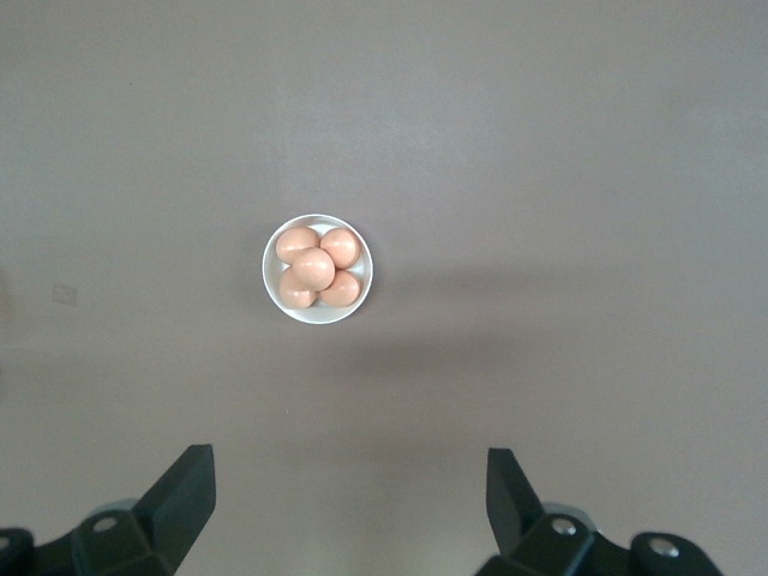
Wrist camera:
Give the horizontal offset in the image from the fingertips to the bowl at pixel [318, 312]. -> 6.3 cm to the left
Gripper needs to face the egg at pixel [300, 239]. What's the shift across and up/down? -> 7.8 cm to the left, 7.4 cm up
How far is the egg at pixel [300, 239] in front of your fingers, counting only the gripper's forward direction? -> 34.4 cm
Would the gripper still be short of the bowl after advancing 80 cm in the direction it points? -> no
